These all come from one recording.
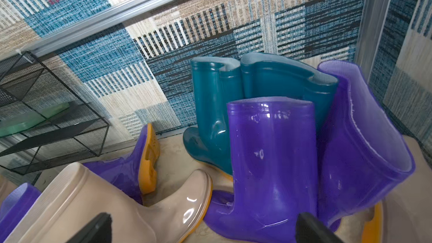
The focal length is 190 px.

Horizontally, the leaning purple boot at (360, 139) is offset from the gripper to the right.
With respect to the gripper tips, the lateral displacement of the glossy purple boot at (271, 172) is 111mm right.
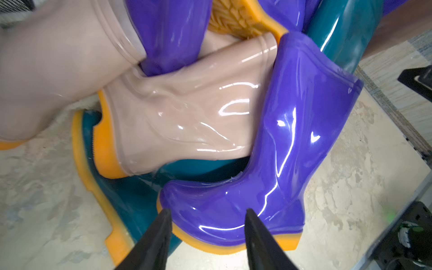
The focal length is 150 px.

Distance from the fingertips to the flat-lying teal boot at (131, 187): 172mm.
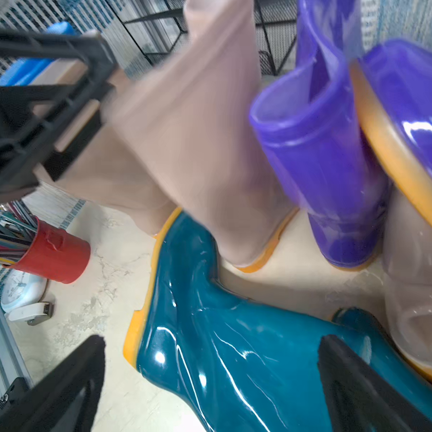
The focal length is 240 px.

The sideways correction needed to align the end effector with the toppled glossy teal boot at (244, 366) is 32mm right.
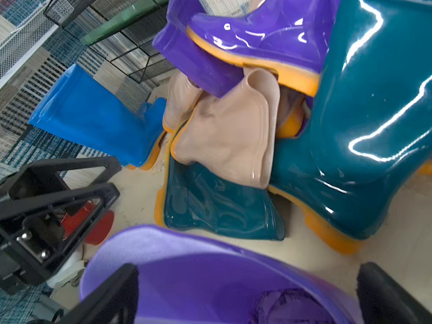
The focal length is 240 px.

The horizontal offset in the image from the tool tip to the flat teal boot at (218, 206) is 58mm left.
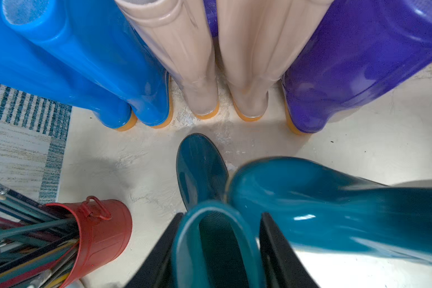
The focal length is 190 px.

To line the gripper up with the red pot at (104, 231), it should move 164mm left and 160mm down.
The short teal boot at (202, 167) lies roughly 213mm from the fingertips.
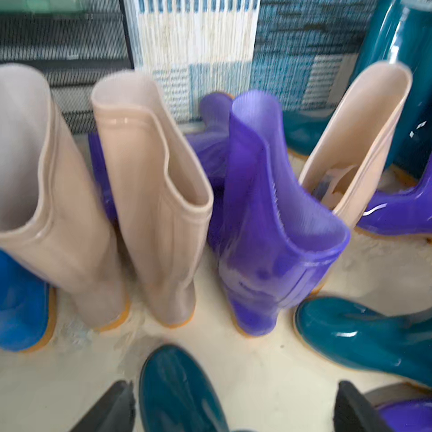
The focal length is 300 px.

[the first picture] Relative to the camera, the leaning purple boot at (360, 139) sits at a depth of 192mm.
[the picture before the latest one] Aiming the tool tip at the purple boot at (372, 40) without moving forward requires 109mm right and 72mm up.
